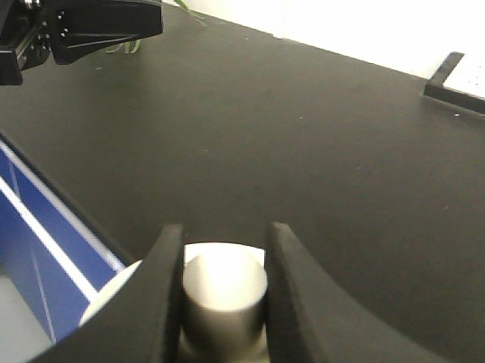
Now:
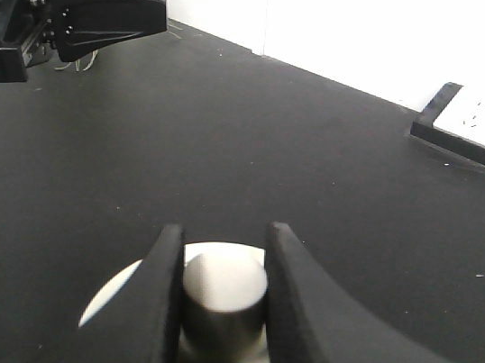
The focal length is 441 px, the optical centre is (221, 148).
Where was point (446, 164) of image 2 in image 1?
[456, 115]
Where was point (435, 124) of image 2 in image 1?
[445, 85]
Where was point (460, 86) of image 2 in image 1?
[462, 55]
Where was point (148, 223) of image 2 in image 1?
[234, 162]
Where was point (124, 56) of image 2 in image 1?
[161, 41]
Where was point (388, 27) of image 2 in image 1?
[398, 8]
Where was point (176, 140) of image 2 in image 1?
[232, 105]
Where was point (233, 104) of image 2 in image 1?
[270, 77]
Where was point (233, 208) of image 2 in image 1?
[296, 150]
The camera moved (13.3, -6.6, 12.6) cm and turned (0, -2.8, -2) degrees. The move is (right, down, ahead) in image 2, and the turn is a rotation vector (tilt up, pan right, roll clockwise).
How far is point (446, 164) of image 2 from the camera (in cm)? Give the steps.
In image 1: (456, 115)
Lens distortion: small
With the camera's turn undone = (456, 115) rotated by (0, 2.8, 2) degrees = (485, 123)
Parallax in y = 123 - 164 = -41 px
Pixels from centre = 123 - 148 = -25 px
Depth = (focal length · move down - pixels from centre · move ahead) / parallax = (441 · (-6.6) - (-25) · 12.6) / (-41) = (-2910.6 - (-315)) / (-41) = -2595.6 / (-41) = 63.3 cm
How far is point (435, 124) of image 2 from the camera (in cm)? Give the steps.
In image 1: (445, 85)
Lens distortion: small
With the camera's turn undone = (445, 85) rotated by (0, 2.8, 2) degrees = (475, 92)
Parallax in x = 475 - 435 = 40 px
Pixels from centre = 475 - 221 = 254 px
Depth = (focal length · move right - pixels from centre · move ahead) / parallax = (441 · 13.3 - 254 · 12.6) / 40 = (5865.3 - 3200.4) / 40 = 2664.9 / 40 = 66.6 cm
